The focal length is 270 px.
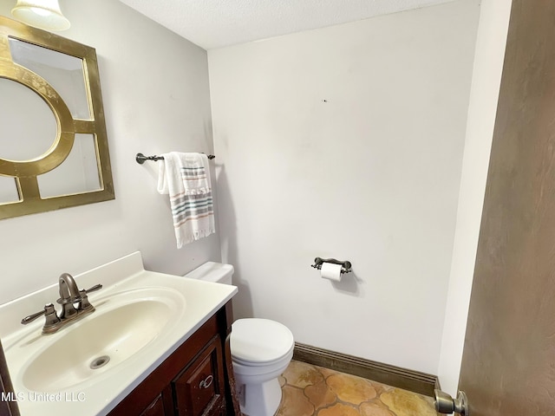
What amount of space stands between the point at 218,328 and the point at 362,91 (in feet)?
4.52

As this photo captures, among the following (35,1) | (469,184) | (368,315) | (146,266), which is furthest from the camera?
(368,315)

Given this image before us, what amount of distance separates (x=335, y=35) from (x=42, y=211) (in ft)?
5.21

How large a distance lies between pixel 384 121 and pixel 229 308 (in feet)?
4.02

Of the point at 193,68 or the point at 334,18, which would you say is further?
the point at 193,68

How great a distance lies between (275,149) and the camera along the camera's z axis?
1695mm

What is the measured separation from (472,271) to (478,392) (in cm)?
65

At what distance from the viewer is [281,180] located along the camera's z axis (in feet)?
5.65

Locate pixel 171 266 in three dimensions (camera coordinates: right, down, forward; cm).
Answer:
(-63, 35, 158)

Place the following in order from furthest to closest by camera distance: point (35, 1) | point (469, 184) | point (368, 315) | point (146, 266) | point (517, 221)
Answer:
1. point (368, 315)
2. point (146, 266)
3. point (469, 184)
4. point (35, 1)
5. point (517, 221)

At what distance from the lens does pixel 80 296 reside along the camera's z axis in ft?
3.20

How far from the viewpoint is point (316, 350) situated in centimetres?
187

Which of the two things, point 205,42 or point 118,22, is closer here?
point 118,22

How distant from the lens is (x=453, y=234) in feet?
4.64

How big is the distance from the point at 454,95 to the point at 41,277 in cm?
195

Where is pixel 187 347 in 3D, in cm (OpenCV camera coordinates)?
(-31, 49, 93)

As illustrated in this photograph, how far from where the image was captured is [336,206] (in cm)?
162

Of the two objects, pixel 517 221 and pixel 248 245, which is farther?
pixel 248 245

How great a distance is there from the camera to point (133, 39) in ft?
4.20

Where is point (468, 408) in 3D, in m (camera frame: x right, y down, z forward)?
(0.44, 0.46, 0.62)

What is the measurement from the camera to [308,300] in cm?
183

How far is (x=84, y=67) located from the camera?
3.57 feet

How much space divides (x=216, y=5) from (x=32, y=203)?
1.14m
